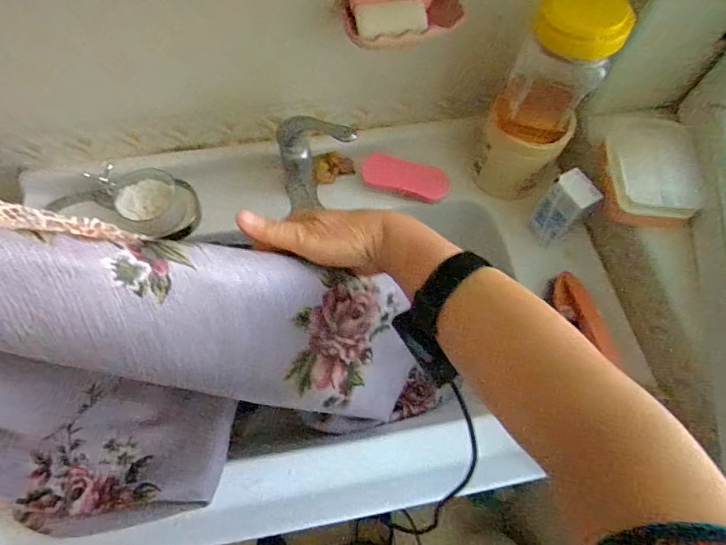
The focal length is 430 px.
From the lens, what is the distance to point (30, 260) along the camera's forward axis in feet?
0.64

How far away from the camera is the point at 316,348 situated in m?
0.37

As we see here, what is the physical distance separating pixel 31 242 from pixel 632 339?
632 mm

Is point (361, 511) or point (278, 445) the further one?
point (278, 445)

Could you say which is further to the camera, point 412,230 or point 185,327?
point 412,230

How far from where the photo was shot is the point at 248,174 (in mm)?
669

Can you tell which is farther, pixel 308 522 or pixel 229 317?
pixel 308 522

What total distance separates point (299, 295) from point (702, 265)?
0.47 m

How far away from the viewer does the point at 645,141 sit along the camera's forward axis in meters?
0.54

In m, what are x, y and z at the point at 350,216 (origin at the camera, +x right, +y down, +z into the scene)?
(-0.009, -0.043, 0.334)

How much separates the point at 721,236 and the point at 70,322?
61.0cm

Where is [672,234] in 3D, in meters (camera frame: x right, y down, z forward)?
(0.390, -0.048, 0.547)

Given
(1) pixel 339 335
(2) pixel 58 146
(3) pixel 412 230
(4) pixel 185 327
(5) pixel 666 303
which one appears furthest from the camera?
(2) pixel 58 146

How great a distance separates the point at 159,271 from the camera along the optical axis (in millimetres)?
242

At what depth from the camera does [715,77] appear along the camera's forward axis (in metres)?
0.53

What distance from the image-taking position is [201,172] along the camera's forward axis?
2.145ft

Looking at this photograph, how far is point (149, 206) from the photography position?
1.989ft

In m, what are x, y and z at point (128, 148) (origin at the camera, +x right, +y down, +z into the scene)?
(-0.329, -0.174, 0.609)

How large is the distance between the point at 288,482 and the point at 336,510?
64 mm

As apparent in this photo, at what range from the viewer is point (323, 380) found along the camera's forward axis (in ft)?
1.31

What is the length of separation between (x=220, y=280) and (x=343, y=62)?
441 millimetres

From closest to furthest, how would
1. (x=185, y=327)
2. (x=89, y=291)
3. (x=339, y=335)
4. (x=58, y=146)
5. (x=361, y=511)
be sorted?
(x=89, y=291), (x=185, y=327), (x=339, y=335), (x=361, y=511), (x=58, y=146)

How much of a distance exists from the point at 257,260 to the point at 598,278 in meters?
0.50
